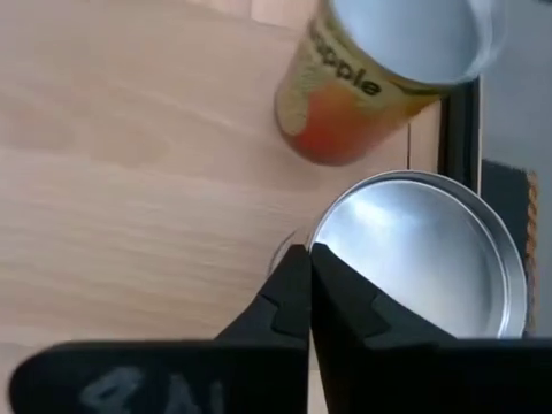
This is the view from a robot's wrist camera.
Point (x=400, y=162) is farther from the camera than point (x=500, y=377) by 19.6 centimeters.
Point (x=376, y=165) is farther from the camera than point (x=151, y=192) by 3.0 centimeters.
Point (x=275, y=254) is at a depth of 20.5 centimeters.
